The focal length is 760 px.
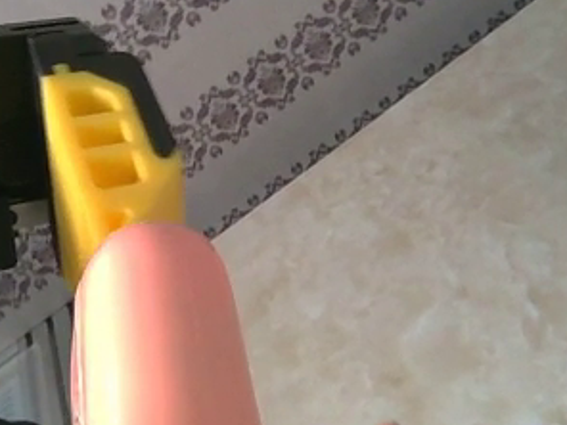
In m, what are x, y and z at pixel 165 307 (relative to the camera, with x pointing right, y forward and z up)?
(-0.015, 0.093, -0.012)

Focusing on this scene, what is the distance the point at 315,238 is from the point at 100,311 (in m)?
0.599

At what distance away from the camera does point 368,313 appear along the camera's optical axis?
60.2 centimetres

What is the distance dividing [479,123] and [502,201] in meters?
0.103

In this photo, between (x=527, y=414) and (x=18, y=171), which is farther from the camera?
(x=527, y=414)

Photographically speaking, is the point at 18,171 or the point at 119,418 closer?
the point at 119,418

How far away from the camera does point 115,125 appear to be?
0.170 metres

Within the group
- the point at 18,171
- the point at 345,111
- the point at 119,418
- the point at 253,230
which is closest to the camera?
the point at 119,418

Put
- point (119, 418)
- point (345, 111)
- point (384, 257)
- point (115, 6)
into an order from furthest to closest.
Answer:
point (345, 111) > point (115, 6) > point (384, 257) > point (119, 418)

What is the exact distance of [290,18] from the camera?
2.484ft

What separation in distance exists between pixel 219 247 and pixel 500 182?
0.274 m

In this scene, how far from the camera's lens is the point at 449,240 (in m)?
0.613

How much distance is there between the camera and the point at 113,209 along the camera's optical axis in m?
0.151

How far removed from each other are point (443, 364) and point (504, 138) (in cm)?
22.0

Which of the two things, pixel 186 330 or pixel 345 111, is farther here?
pixel 345 111

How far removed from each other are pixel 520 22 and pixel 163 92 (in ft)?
1.158

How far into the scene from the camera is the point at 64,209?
165 mm

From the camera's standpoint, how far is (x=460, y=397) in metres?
0.515

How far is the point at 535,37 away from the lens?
0.732 metres

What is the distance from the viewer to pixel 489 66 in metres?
0.737

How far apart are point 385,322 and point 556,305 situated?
0.122m

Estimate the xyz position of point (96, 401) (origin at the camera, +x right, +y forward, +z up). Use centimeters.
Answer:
(-2.2, 8.8, -2.2)

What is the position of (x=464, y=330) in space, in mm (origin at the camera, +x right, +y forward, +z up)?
(125, 549, -82)
